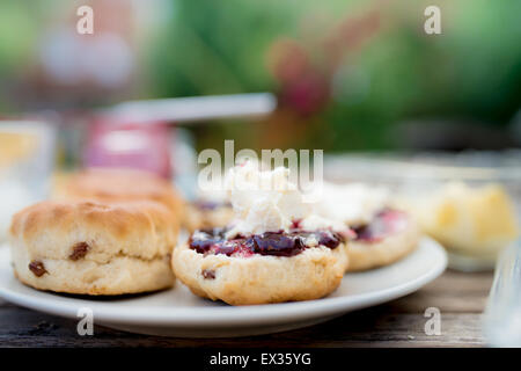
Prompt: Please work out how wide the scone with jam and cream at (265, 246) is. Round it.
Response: roughly 7 centimeters

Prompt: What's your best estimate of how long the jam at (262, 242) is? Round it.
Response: roughly 6 centimeters

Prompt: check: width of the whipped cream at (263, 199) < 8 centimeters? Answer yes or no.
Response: yes

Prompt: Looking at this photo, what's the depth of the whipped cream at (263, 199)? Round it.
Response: roughly 31 centimeters

